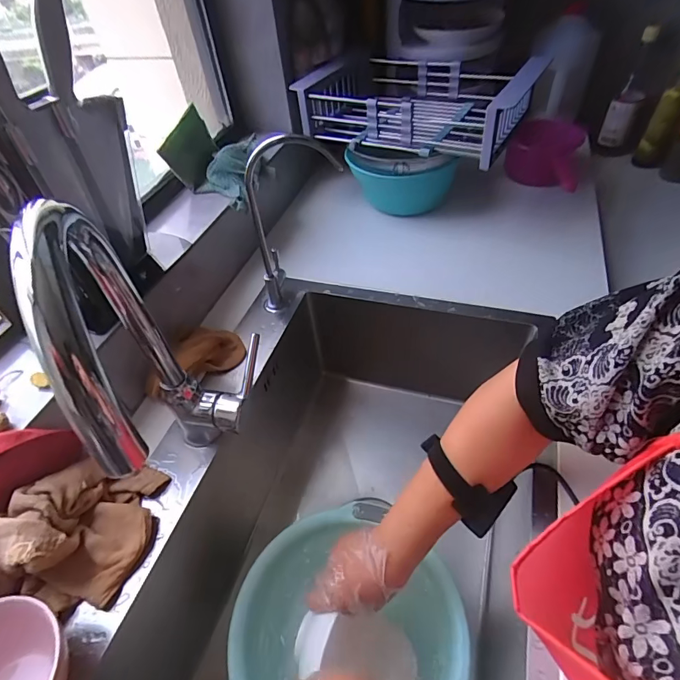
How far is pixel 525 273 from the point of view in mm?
830

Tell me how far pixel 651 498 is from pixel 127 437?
288mm

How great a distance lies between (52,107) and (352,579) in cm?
55.6

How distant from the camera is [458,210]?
0.818 metres

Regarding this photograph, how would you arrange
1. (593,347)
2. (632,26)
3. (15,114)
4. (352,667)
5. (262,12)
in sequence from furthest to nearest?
1. (632,26)
2. (262,12)
3. (352,667)
4. (15,114)
5. (593,347)

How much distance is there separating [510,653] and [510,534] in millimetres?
154

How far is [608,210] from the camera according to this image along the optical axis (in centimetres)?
97.3

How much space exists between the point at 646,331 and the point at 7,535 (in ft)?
1.725

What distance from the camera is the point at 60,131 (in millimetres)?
428

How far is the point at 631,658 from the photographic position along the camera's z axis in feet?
0.732

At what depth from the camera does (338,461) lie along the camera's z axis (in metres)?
0.751

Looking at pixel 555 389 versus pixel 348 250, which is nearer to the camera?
pixel 555 389

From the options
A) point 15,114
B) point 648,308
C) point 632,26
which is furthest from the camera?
point 632,26

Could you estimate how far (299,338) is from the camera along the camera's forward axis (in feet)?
2.613

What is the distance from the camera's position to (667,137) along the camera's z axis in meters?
0.877

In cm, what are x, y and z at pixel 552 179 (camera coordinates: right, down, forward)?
(40.9, -31.0, 81.5)

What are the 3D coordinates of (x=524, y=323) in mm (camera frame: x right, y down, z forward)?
(260, -24, 595)

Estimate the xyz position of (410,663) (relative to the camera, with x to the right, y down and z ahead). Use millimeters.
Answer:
(79, 362, 472)

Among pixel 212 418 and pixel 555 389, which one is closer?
pixel 555 389

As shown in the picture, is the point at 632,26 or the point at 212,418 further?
the point at 632,26

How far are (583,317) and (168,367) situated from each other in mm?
383

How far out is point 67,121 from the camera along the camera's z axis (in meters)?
0.435

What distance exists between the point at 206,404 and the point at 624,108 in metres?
1.037
